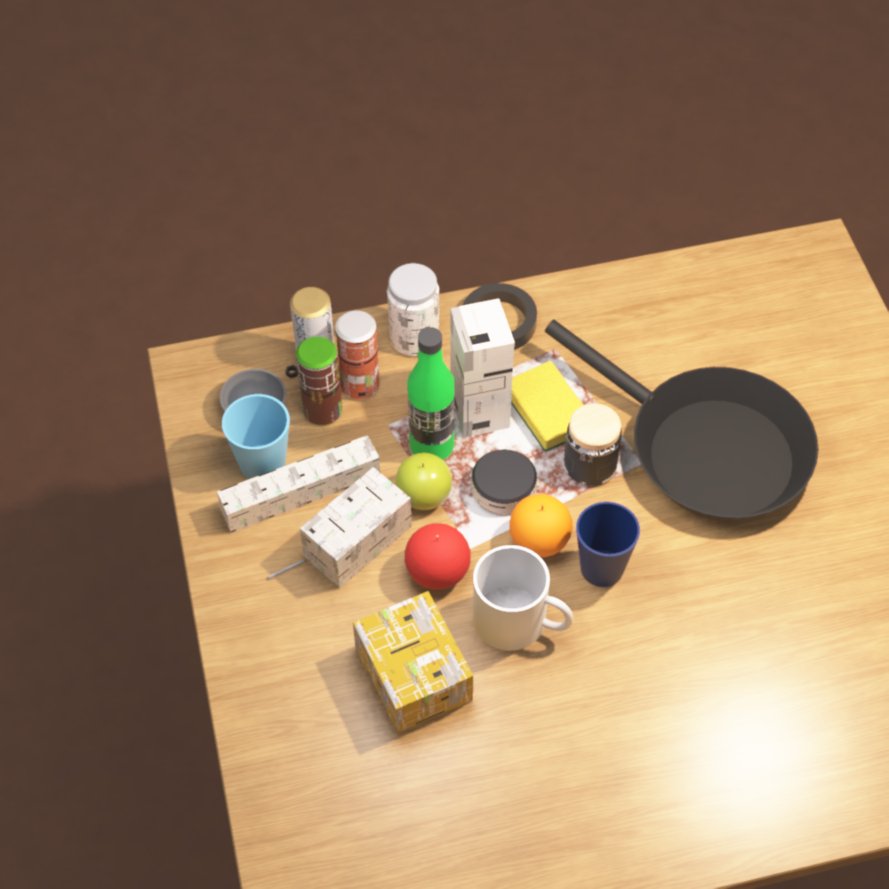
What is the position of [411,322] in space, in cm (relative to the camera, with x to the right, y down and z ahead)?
(-4.5, -16.5, 220.0)

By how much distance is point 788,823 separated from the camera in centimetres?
188.1

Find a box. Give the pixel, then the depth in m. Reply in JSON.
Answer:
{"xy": [481, 366], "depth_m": 2.069}

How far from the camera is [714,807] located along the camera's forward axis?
1.893m

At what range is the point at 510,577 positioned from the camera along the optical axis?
2.035m

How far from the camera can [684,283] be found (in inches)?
92.19

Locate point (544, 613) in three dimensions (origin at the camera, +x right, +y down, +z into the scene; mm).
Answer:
(122, 206, 1988)

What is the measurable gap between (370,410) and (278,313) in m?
1.231

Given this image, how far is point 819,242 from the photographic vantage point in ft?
7.824

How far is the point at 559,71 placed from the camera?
12.500 feet

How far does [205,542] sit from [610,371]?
1.903 feet

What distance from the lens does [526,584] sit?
2.037m

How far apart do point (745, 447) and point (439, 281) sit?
1.384 meters

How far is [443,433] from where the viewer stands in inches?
83.39

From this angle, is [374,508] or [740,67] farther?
[740,67]

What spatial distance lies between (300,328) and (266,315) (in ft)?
4.109

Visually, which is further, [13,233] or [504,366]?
[13,233]

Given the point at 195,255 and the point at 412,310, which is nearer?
the point at 412,310
